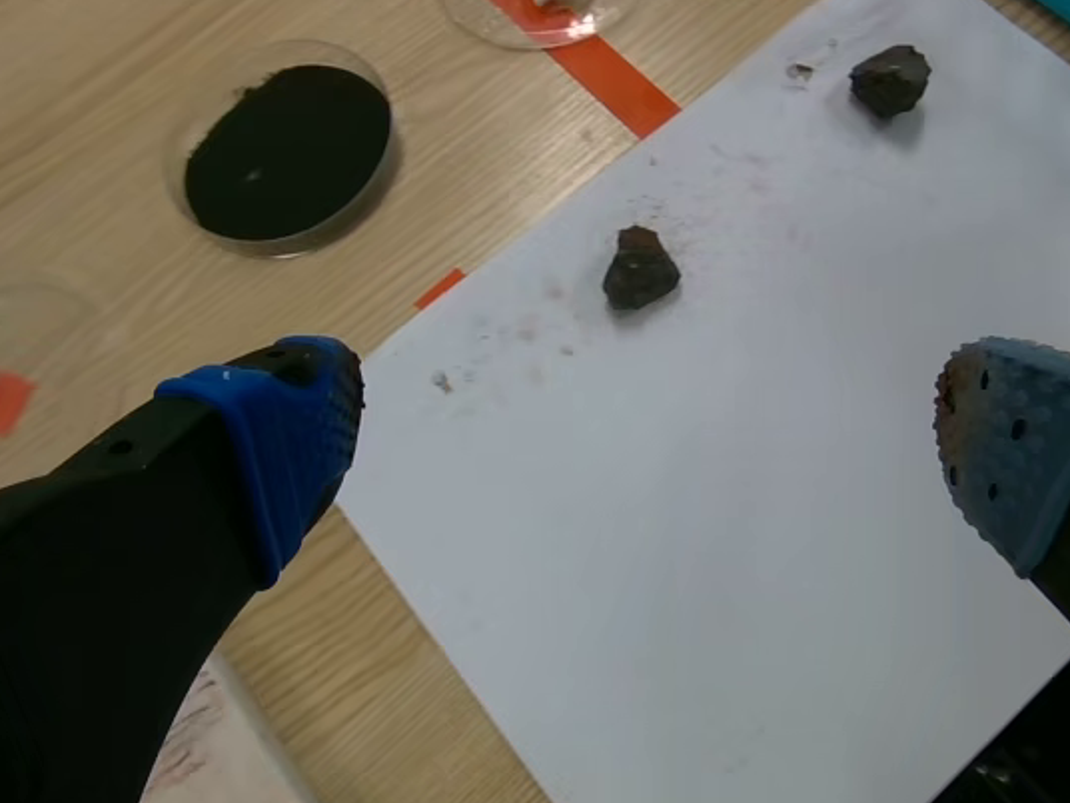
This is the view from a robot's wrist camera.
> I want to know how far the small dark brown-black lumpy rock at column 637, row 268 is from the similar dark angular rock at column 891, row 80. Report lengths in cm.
11.3 cm
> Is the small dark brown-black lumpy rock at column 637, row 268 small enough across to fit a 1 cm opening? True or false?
false
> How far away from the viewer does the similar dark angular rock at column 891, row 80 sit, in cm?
27.2 cm
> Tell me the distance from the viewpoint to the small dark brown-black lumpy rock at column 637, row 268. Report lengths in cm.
25.6 cm
